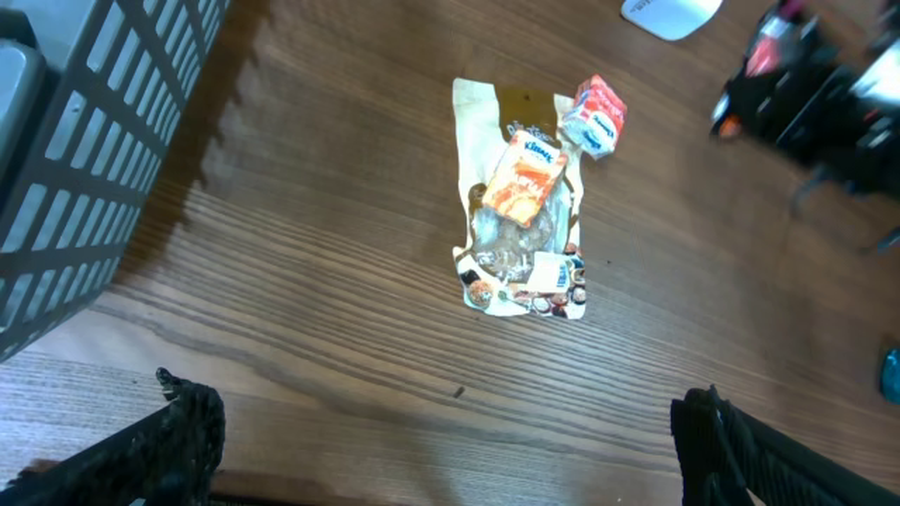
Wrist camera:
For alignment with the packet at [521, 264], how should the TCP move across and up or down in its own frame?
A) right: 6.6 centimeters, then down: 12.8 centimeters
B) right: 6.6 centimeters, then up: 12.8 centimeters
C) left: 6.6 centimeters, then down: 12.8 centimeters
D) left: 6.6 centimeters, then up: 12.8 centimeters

A

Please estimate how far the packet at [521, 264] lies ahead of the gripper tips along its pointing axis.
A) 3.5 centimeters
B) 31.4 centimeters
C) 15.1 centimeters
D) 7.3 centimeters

B

